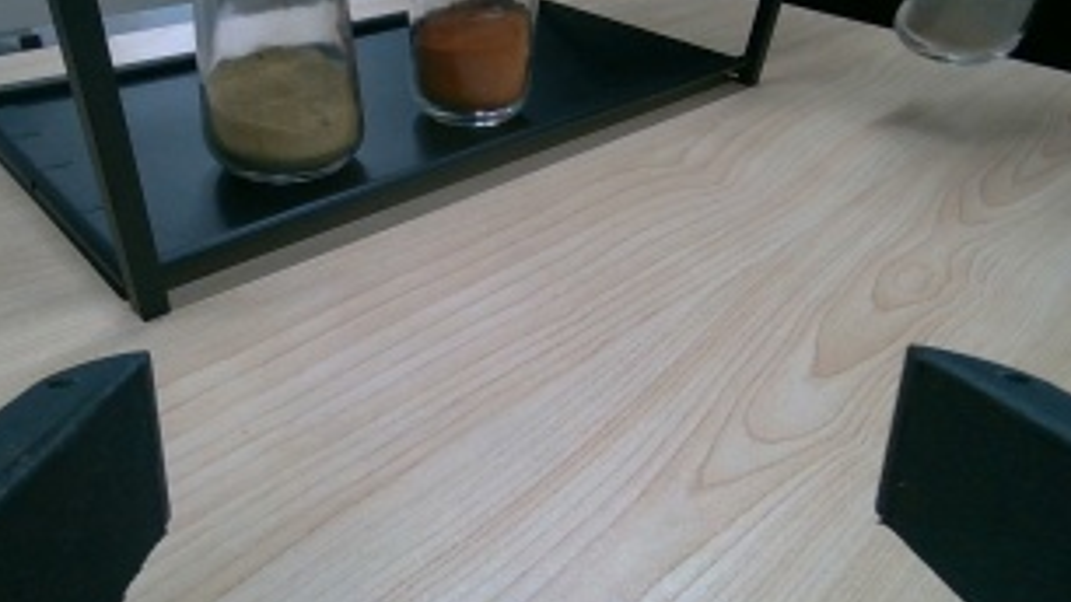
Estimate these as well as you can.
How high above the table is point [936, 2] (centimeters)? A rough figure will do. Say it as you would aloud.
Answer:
Six centimetres.
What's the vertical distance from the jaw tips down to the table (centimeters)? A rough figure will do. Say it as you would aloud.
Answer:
Eight centimetres.
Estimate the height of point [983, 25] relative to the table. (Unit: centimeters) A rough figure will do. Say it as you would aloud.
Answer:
Six centimetres.
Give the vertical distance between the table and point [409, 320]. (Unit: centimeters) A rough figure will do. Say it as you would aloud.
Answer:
Zero centimetres.
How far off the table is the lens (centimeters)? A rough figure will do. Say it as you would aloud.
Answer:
Sixteen centimetres.
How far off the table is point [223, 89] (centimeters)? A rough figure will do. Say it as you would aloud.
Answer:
Five centimetres.
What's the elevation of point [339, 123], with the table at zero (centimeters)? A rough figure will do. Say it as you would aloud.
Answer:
Four centimetres.
